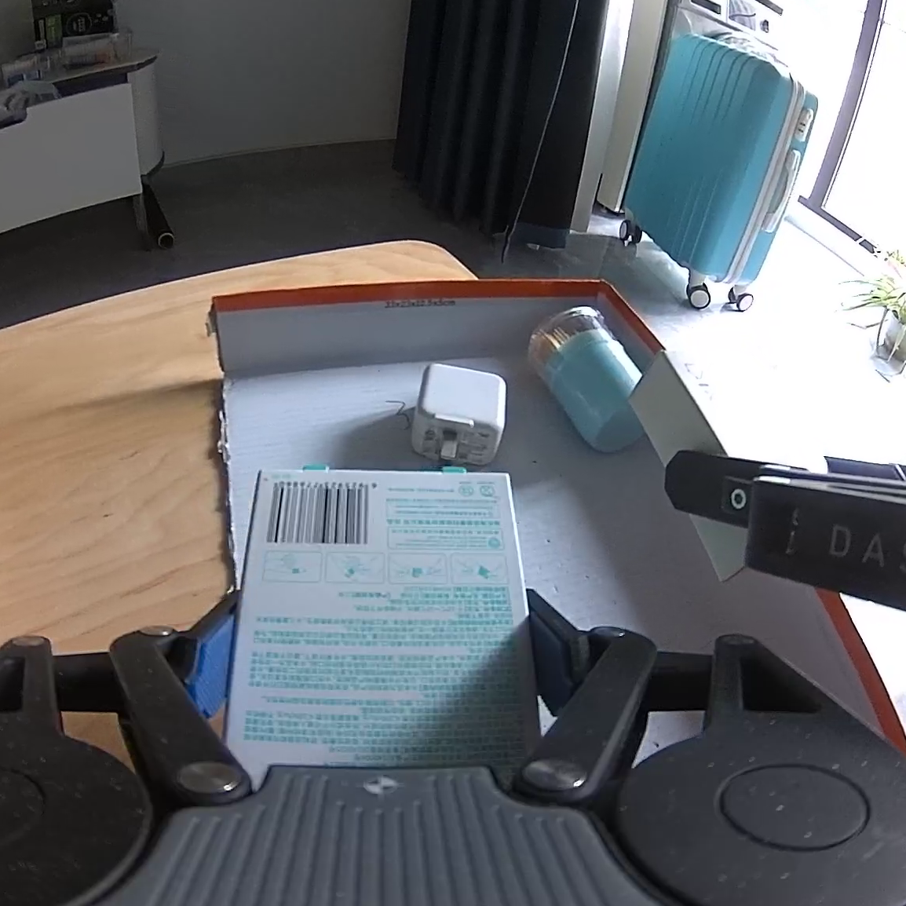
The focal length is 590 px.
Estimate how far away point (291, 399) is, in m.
0.299
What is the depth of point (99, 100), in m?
0.782
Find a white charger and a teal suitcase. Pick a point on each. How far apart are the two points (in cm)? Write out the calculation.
White charger: at (458, 420), depth ≈ 25.7 cm
Teal suitcase: at (724, 140), depth ≈ 95.2 cm
Difference in the image plane ≈ 96.4 cm
Depth difference = 95.2 - 25.7 = 69.5 cm
Straight-line distance = √(difference in the image plane² + depth difference²) = √(96.4² + 69.5²) = 118.8 cm
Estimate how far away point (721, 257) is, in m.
1.100
